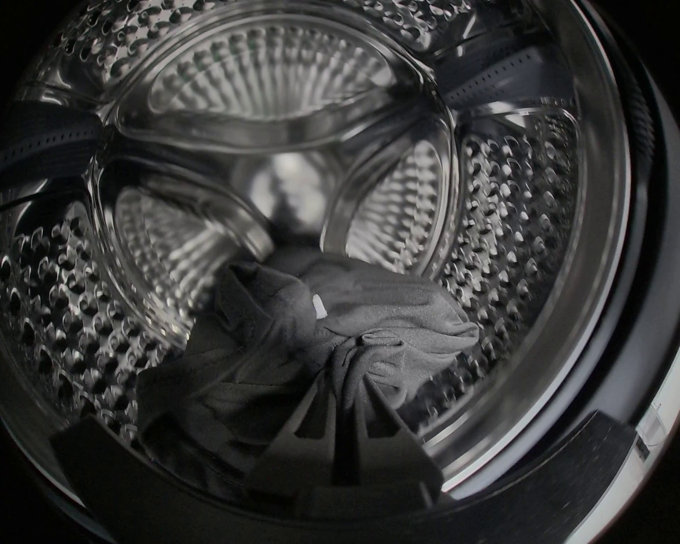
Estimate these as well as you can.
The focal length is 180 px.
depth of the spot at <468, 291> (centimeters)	23.3
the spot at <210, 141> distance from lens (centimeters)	12.7
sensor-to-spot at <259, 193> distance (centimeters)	15.7
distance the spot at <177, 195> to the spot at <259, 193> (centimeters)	8.9
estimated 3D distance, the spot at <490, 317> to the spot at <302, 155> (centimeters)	28.7
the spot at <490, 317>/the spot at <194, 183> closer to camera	spot at <194, 183>
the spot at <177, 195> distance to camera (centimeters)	13.9
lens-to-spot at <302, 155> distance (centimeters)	15.2
